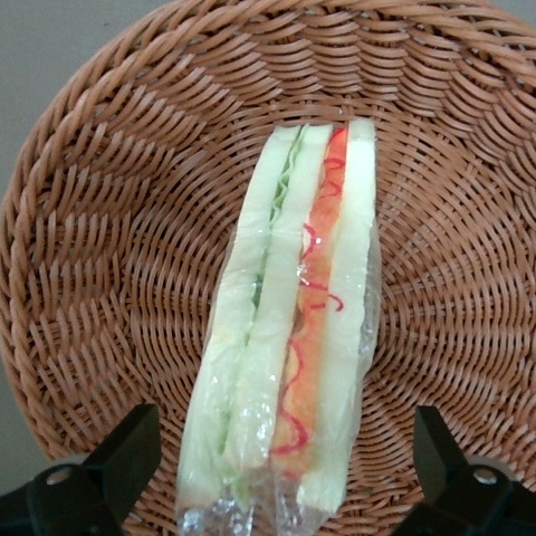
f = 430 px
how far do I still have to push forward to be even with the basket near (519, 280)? 2.4 inches
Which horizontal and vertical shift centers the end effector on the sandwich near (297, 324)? right 0.2 inches; up 1.6 inches
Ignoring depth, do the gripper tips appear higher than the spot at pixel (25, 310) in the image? no
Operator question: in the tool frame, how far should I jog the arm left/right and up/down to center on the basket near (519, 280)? right 4.4 inches; up 1.5 inches
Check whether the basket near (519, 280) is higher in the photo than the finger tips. yes
